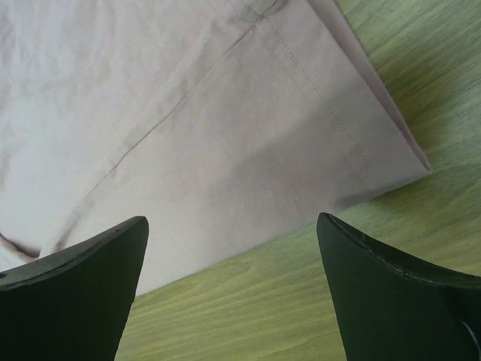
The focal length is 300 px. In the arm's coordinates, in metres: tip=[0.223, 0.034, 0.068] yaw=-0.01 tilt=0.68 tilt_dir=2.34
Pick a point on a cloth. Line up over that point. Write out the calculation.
Cloth: pixel (228, 120)
Spot straight below the gripper: (268, 189)
Offset right in the picture ≈ -0.025 m
Offset up in the picture ≈ 0.040 m
Picture right, in the arm's axes = (cos(yaw), sin(yaw)) = (cos(-0.01), sin(-0.01)) = (1.000, -0.010)
Picture up, in the arm's axes = (-sin(yaw), cos(yaw)) = (0.010, 1.000)
Move = offset right × picture right + offset up × picture up = -0.025 × (1.000, -0.010) + 0.040 × (0.010, 1.000) = (-0.025, 0.040) m
New position = tip + move = (0.223, 0.034) + (-0.025, 0.040) = (0.198, 0.074) m
Length of the move = √((-0.025)² + 0.040²) = 0.047 m
Already lined up (within 0.02 m)? 0.047 ≥ 0.02, so no
